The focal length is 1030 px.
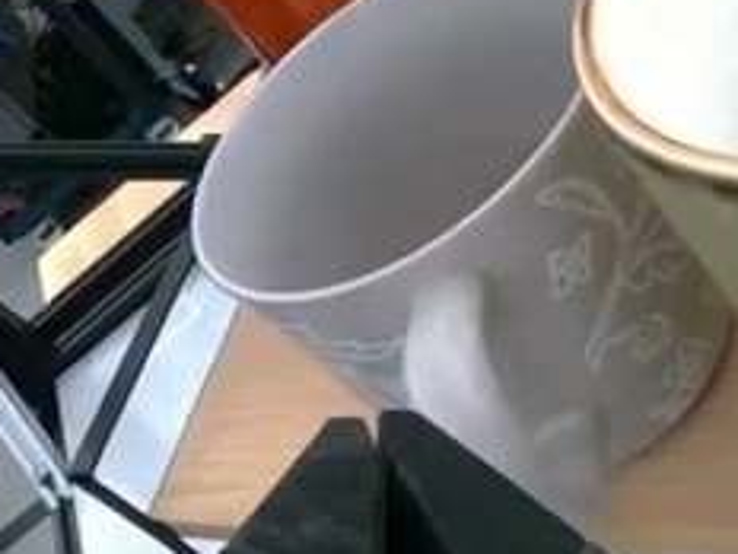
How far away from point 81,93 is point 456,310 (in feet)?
9.13

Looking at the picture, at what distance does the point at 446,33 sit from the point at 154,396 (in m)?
0.43

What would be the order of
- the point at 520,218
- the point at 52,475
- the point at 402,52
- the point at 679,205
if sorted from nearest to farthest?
the point at 679,205 → the point at 520,218 → the point at 402,52 → the point at 52,475

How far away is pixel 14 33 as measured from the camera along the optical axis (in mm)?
2695

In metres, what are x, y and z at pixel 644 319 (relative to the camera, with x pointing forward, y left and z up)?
(0.214, -0.054, -0.009)

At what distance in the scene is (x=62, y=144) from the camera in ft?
2.04

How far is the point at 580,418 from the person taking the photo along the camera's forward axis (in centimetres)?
21.6

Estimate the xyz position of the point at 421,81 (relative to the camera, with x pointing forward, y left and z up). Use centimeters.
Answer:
(23.8, -1.1, 4.4)

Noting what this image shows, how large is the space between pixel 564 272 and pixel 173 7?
3.02 metres

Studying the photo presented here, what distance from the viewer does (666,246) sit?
21.1 centimetres

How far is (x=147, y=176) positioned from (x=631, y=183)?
48.6cm

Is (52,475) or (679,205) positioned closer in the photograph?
(679,205)

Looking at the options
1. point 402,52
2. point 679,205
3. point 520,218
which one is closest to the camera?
point 679,205

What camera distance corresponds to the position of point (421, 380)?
0.17 m

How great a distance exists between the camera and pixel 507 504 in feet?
0.27

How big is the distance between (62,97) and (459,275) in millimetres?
2778

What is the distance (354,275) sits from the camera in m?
0.24

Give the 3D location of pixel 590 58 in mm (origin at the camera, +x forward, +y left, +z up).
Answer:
(138, -28, 28)

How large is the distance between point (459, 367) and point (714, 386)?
93 millimetres

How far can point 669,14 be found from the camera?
0.446 feet

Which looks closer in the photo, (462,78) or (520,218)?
(520,218)

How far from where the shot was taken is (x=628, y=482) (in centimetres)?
23.8

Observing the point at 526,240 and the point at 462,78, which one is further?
the point at 462,78
